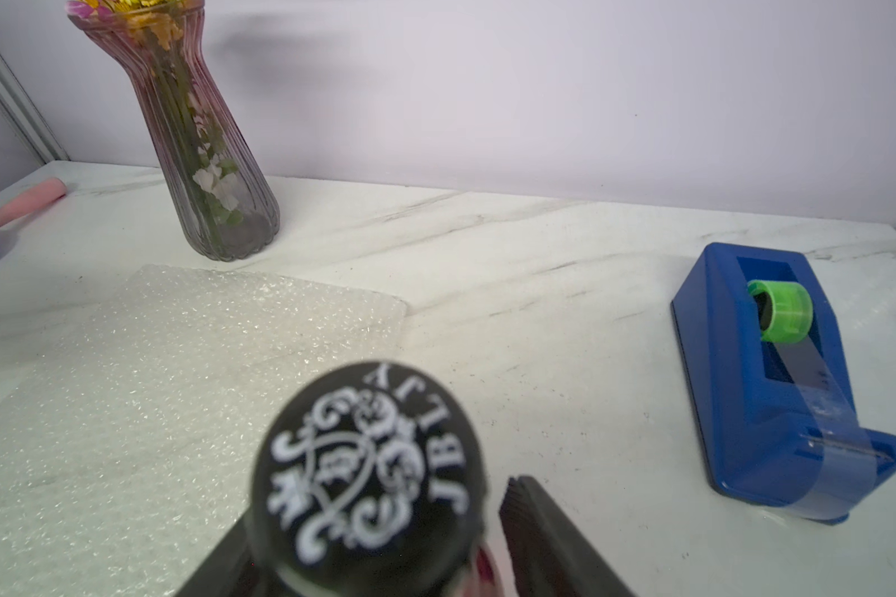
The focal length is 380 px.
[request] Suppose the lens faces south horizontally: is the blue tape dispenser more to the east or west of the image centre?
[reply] west
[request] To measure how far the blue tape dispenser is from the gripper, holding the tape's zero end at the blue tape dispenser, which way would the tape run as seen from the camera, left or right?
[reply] left
